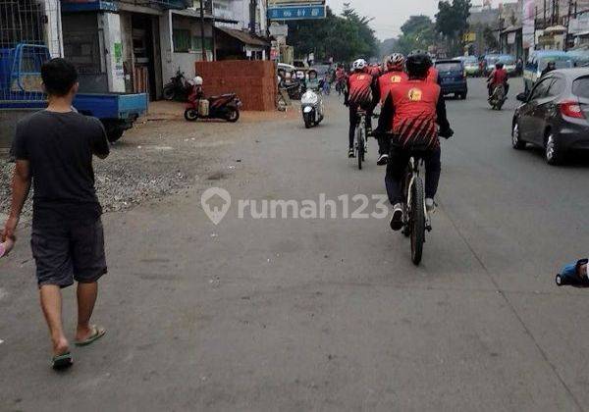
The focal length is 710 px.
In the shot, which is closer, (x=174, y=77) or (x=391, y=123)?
(x=391, y=123)

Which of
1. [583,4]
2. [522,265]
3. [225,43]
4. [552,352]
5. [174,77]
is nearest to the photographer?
[552,352]

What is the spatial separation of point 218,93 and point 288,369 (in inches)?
860

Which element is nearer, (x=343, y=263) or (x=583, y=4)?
(x=343, y=263)

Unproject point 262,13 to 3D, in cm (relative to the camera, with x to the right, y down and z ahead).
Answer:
(-247, -1494, 5462)

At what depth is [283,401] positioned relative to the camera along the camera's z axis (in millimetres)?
3479

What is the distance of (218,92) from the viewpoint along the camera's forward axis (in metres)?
25.0

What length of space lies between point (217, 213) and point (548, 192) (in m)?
4.26

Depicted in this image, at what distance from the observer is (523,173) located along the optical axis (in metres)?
10.7

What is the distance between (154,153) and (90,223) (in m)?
9.91

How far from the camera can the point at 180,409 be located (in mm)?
3422

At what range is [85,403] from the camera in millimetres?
3500

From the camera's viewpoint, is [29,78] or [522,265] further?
[29,78]

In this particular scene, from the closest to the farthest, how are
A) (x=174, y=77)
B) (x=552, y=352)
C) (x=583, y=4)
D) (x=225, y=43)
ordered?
(x=552, y=352), (x=174, y=77), (x=225, y=43), (x=583, y=4)

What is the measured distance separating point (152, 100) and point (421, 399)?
26495mm

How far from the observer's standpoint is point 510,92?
3584 cm

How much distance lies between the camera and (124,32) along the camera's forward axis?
25.8m

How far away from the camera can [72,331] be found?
179 inches

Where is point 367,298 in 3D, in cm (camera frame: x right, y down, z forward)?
(53, 67, 509)

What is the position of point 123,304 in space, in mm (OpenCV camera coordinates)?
(-1223, 704, 5035)

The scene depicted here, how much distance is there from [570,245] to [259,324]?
11.0 feet

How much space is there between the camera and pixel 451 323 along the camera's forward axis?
15.0 feet

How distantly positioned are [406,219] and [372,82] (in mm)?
4224
